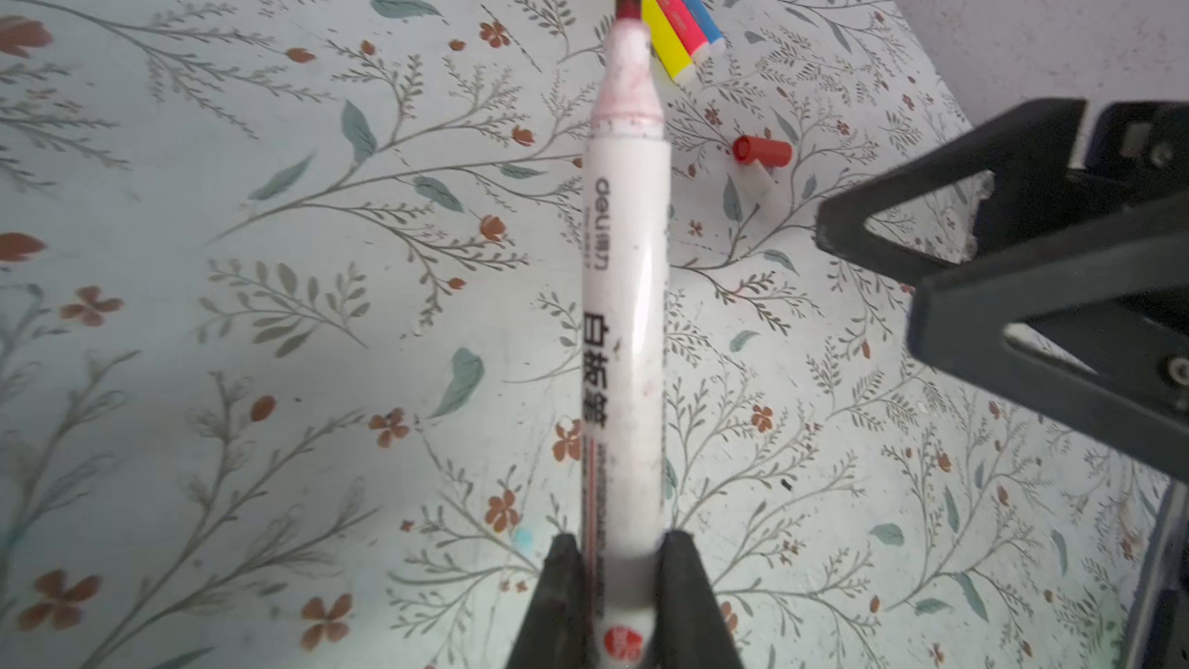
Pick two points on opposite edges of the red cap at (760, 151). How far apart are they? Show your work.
Actual size ~ 4.2 cm
Opposite edges: (732, 147), (792, 157)
Size in pixels = sqrt((792 - 732)**2 + (157 - 147)**2) = 61 px
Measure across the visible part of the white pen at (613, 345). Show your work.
Actual size ~ 1.4 cm
Opposite edges: (583, 345), (663, 345)
Size in pixels = 663 - 583 = 80 px
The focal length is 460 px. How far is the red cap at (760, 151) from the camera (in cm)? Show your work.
Depth = focal length * actual size / size in pixels = 460 * 4.2 / 61 = 31.7 cm
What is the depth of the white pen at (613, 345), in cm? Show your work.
Depth = focal length * actual size / size in pixels = 460 * 1.4 / 80 = 8.1 cm
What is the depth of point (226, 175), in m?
0.17
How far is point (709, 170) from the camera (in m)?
0.29
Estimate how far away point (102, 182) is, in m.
0.15
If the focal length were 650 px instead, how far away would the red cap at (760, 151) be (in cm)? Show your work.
Depth = focal length * actual size / size in pixels = 650 * 4.2 / 61 = 44.8 cm
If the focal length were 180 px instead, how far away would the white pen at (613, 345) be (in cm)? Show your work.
Depth = focal length * actual size / size in pixels = 180 * 1.4 / 80 = 3.1 cm
